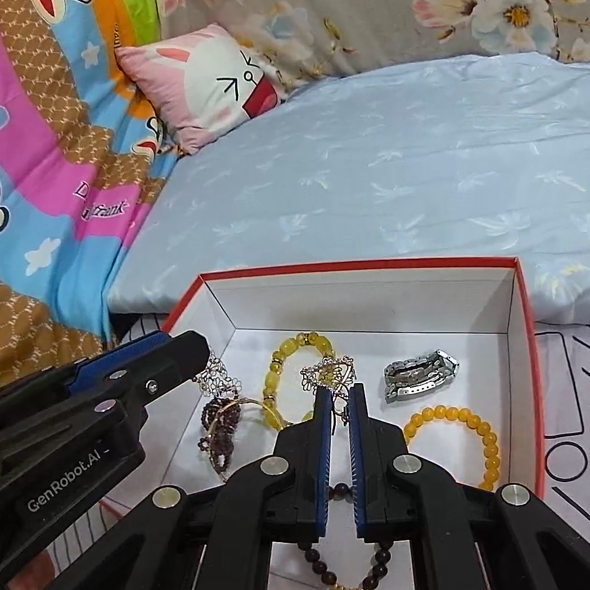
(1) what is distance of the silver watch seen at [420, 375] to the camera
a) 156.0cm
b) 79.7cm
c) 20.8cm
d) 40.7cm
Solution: c)
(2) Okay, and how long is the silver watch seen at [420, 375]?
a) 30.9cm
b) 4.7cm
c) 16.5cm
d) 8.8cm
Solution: b)
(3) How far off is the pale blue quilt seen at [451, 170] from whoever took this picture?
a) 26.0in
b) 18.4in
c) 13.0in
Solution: c)
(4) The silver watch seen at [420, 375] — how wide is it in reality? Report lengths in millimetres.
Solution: 24mm
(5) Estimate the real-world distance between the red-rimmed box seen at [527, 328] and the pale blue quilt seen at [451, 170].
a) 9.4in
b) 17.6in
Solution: a)
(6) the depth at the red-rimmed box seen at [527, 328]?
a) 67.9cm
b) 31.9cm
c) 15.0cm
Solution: c)
